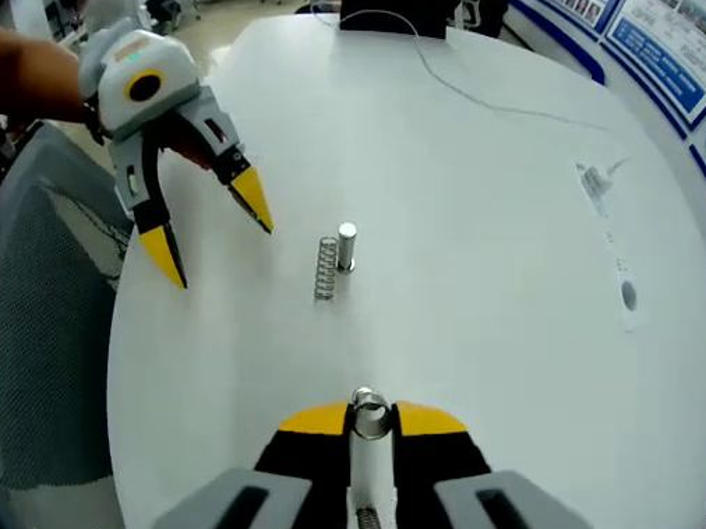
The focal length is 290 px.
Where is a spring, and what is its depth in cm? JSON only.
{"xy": [327, 263], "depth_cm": 24.8}
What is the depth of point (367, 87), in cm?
36.4
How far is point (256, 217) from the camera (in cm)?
19.5
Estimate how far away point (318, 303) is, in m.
0.23
